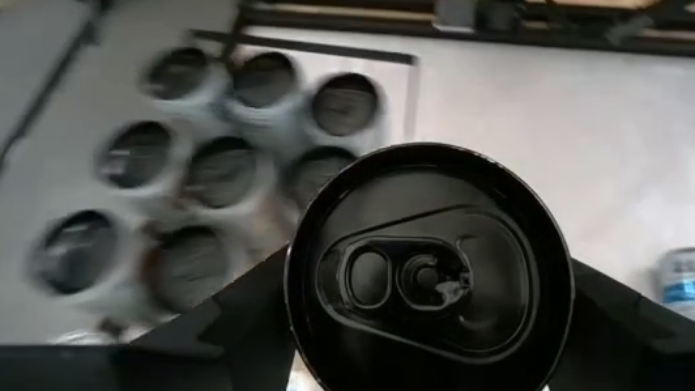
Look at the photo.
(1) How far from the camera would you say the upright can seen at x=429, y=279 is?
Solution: 8.2 cm
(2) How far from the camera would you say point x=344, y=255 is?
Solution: 8.5 cm
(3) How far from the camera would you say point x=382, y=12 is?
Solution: 61.8 cm
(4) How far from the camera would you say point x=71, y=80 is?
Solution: 177.3 cm
